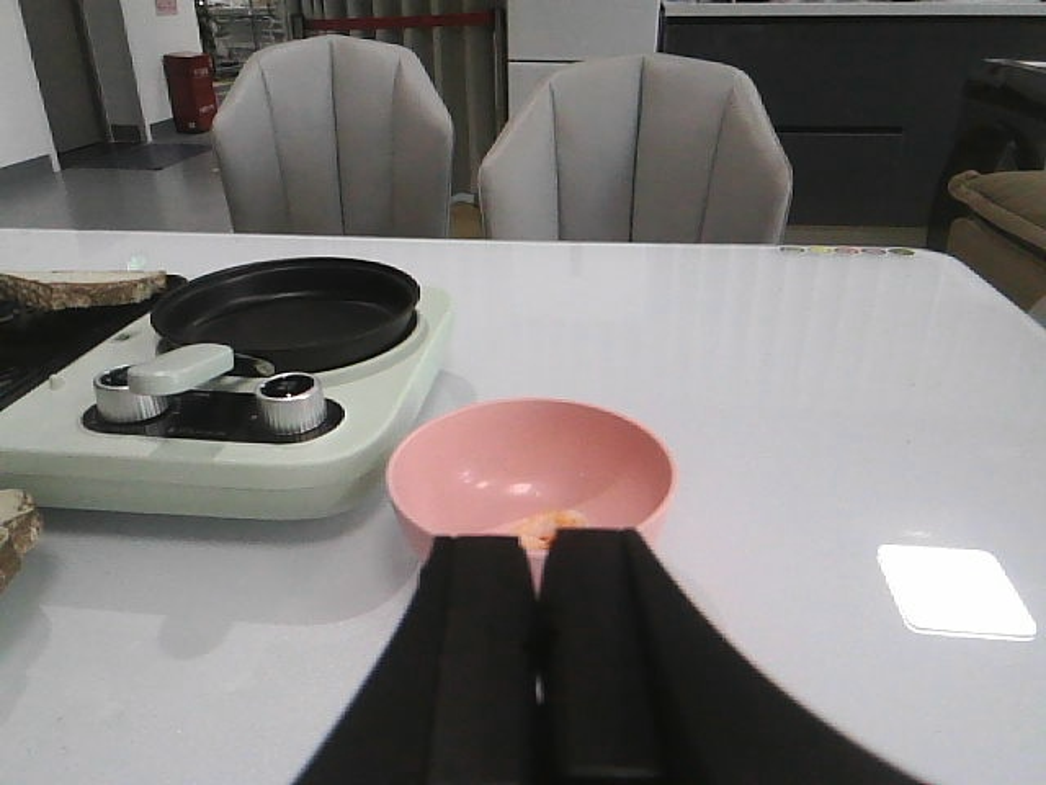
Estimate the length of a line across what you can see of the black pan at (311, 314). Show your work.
Physical size ≈ 16.1 cm
Edges: (151, 314), (414, 314)
Apparent size = 414 - 151 = 263 px
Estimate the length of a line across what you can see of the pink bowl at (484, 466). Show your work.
Physical size ≈ 13.0 cm
Edges: (388, 482), (672, 465)
Apparent size = sqrt((672 - 388)^2 + (482 - 465)^2) = 285 px
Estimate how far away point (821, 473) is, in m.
0.47
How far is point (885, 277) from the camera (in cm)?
77.8
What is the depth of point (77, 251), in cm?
88.5
